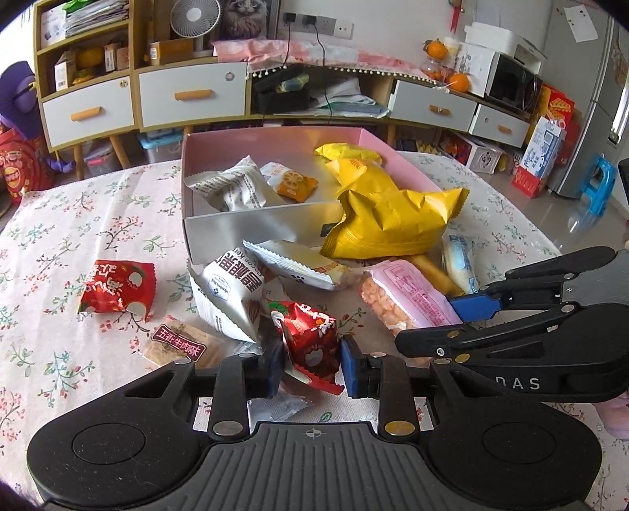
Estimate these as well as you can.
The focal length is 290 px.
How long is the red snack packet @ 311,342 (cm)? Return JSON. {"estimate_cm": 5.0}
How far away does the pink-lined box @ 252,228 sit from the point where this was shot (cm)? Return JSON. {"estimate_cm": 21.6}
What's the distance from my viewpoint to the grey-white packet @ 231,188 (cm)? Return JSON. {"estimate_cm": 23.4}
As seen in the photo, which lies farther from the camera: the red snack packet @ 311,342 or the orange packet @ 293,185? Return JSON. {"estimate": "orange packet"}
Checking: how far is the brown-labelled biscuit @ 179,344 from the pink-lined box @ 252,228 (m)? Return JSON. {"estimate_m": 0.101}
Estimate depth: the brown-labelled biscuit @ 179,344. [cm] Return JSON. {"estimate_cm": 15.6}
